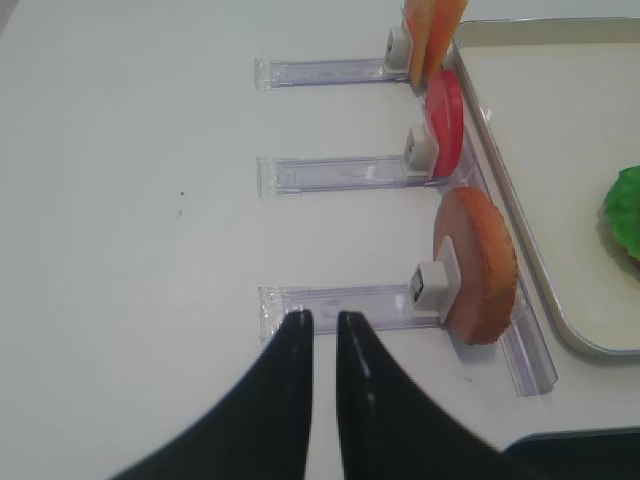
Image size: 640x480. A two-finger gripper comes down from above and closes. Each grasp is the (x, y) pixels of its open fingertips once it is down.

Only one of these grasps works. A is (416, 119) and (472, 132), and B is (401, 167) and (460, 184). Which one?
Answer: A

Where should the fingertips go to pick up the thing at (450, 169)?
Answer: [[421, 122], [465, 120]]

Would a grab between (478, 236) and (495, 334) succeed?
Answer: No

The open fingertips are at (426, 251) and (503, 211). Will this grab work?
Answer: Yes

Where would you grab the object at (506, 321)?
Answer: [[430, 255], [517, 242]]

